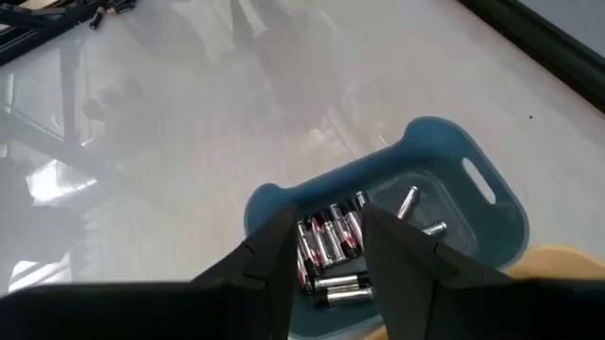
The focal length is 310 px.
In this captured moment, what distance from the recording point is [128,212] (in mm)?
310

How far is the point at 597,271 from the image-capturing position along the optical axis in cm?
14.8

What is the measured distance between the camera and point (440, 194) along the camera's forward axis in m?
0.23

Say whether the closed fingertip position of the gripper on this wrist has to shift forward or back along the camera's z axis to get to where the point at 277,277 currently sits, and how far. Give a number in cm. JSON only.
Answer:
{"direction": "back", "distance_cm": 4.2}

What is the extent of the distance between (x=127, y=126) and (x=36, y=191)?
0.427 ft

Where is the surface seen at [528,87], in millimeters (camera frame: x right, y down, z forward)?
(195, -70, 258)

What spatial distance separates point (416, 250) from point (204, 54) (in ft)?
1.29

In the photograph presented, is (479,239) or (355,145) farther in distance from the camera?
(355,145)

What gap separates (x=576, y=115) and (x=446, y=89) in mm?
97

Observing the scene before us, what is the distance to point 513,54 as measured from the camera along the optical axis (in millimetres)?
276

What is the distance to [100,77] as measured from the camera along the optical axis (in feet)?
1.42

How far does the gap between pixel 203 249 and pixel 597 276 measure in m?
0.26

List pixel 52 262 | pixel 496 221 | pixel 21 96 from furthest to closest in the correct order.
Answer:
pixel 21 96, pixel 52 262, pixel 496 221

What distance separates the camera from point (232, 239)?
26.7 centimetres

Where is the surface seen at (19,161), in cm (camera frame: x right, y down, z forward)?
(-36.5, -0.9, 39.3)

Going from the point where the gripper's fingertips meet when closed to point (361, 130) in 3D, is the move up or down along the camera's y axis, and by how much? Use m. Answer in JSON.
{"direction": "up", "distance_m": 0.054}

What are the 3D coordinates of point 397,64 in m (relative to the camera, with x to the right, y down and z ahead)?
(0.097, -0.105, 0.306)

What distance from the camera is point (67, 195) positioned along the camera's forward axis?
344mm

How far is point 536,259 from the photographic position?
16.2 centimetres

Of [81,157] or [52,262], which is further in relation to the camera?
[81,157]

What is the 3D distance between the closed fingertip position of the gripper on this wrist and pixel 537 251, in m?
0.12

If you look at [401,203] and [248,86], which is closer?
[401,203]

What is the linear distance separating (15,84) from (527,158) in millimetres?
691

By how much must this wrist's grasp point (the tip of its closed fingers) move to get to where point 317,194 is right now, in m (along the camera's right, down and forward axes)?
(0.002, 0.001, 0.129)

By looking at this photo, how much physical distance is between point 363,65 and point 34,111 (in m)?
0.47

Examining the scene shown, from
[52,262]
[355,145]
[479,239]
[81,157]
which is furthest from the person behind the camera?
[81,157]

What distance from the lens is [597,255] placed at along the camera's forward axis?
19.6cm
